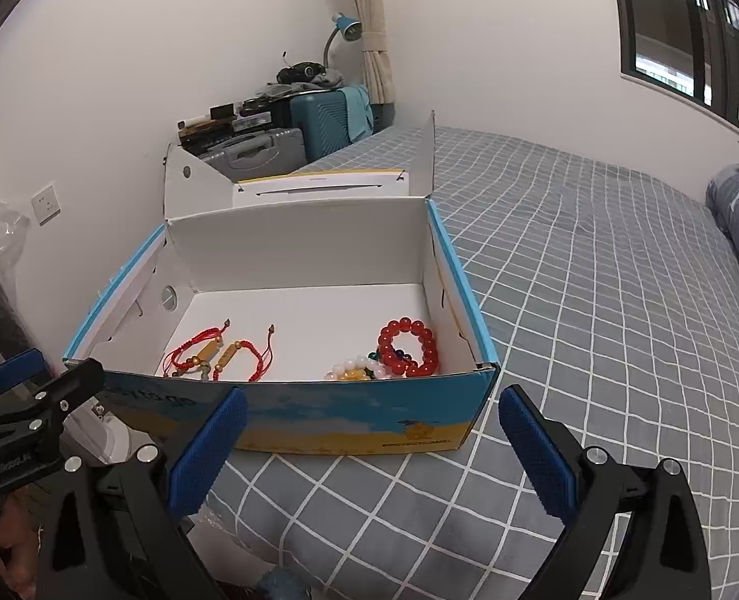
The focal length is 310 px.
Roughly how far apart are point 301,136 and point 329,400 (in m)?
1.039

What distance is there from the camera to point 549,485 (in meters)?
0.063

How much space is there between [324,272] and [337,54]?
1335mm

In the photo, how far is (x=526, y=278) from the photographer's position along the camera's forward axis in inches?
16.42

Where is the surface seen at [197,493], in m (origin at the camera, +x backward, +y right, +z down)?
(-0.062, -0.047, 0.052)

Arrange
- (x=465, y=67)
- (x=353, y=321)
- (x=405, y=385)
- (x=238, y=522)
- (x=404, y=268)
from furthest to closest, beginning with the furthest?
(x=465, y=67), (x=404, y=268), (x=353, y=321), (x=238, y=522), (x=405, y=385)

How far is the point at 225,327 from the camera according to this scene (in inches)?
14.04

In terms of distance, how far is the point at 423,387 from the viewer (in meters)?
0.167

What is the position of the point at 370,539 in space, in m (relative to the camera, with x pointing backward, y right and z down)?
(-0.180, -0.001, 0.175)

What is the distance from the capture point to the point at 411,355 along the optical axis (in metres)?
0.316

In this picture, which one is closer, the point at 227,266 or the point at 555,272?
the point at 227,266

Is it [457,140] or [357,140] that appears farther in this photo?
[357,140]

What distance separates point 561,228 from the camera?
0.568 metres

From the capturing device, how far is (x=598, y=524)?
38mm

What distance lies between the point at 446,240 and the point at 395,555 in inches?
10.20

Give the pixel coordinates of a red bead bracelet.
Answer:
(409, 353)

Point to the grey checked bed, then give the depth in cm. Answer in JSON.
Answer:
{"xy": [596, 277], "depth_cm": 42.1}

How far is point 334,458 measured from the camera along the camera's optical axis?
237 mm

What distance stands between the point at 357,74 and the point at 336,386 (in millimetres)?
1427
